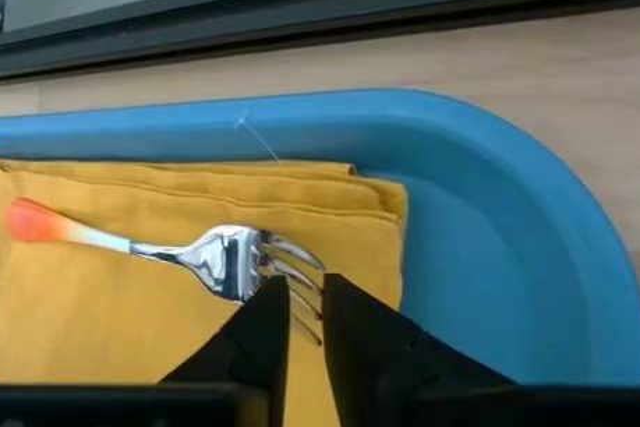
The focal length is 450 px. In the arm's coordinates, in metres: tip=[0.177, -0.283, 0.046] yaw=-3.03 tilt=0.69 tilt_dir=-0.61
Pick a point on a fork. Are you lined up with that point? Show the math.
Fork: at (174, 249)
Going straight down, the gripper lands at: (357, 282)
Error right in the picture ≈ -0.066 m
Error up in the picture ≈ 0.009 m
Picture right, in the arm's axes = (cos(yaw), sin(yaw)) = (cos(-3.03), sin(-3.03)) = (-0.994, -0.111)
Picture up, in the arm's axes = (-sin(yaw), cos(yaw)) = (0.111, -0.994)
Move = error right * picture right + error up * picture up = -0.066 * (-0.994, -0.111) + 0.009 * (0.111, -0.994) = (0.067, -0.002) m
Goal = tip + move = (0.177, -0.283) + (0.067, -0.002) = (0.244, -0.285) m
Distance to move = sqrt(0.067^2 + (-0.002)^2) = 0.067 m
Lined up (within 0.02 m)? 0.067 >= 0.02, so no
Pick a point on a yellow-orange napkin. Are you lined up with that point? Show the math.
Yellow-orange napkin: at (91, 311)
Going straight down, the gripper lands at: (357, 282)
Error right in the picture ≈ -0.114 m
Error up in the picture ≈ -0.016 m
Picture right, in the arm's axes = (cos(yaw), sin(yaw)) = (cos(-3.03), sin(-3.03)) = (-0.994, -0.111)
Picture up, in the arm's axes = (-sin(yaw), cos(yaw)) = (0.111, -0.994)
Move = error right * picture right + error up * picture up = -0.114 * (-0.994, -0.111) + (-0.016) * (0.111, -0.994) = (0.112, 0.029) m
Goal = tip + move = (0.177, -0.283) + (0.112, 0.029) = (0.289, -0.254) m
Distance to move = sqrt(0.112^2 + 0.029^2) = 0.116 m
Lined up (within 0.02 m)? 0.116 >= 0.02, so no
